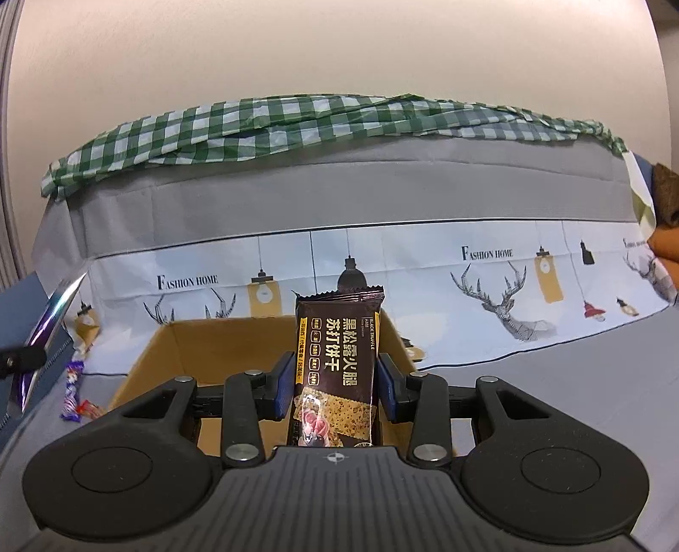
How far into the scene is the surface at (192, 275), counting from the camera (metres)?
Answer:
0.577 m
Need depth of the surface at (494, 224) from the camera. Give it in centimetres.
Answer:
63.3 cm
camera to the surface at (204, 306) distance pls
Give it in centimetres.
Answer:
58.0 cm
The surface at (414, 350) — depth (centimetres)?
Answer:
51.7 cm
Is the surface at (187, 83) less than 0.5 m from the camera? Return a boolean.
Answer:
false
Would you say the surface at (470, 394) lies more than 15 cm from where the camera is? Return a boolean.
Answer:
false
